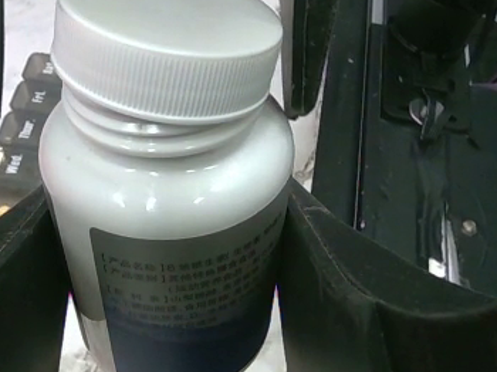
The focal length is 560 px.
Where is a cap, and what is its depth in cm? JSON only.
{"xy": [165, 44], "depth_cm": 7.9}
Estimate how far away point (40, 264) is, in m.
0.110
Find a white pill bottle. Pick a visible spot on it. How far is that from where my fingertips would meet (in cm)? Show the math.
Where the fingertips would meet: pixel (175, 189), depth: about 14.9 cm
White pill bottle: pixel (165, 155), depth: about 8.9 cm
Ahead = object depth - fingertip depth = 8.9 - 14.9 = -6.0 cm
Right of the fingertips: about 0.1 cm
Down from the fingertips: about -1.3 cm
Total distance = sqrt(ahead^2 + right^2 + down^2) = sqrt((-6.0)^2 + 0.1^2 + (-1.3)^2) = 6.1 cm
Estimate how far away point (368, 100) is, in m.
0.454
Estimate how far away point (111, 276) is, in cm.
10.2
